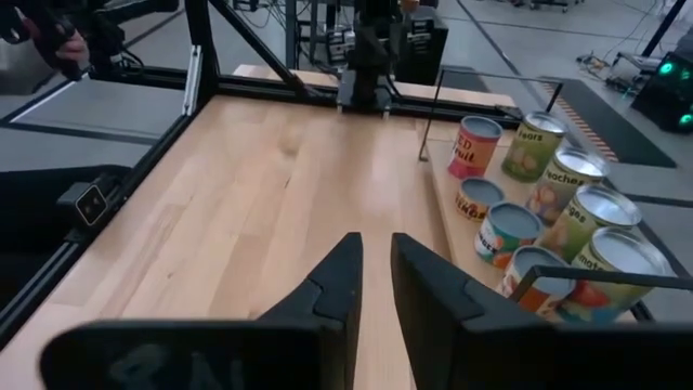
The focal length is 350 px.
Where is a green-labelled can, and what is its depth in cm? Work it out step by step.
Position in the image: (543, 130)
Endpoints: (515, 178), (550, 116)
Size in the image = sqrt((550 - 515)**2 + (178 - 116)**2) = 71 px
Physical size ~ 11.0 cm
Depth = focal length * physical size / size in the image = 350 * 11.0 / 71 = 54.2 cm
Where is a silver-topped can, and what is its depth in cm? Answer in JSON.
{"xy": [576, 168], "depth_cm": 45.1}
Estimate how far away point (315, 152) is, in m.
0.676
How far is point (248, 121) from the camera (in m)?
0.737
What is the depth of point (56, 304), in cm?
39.7
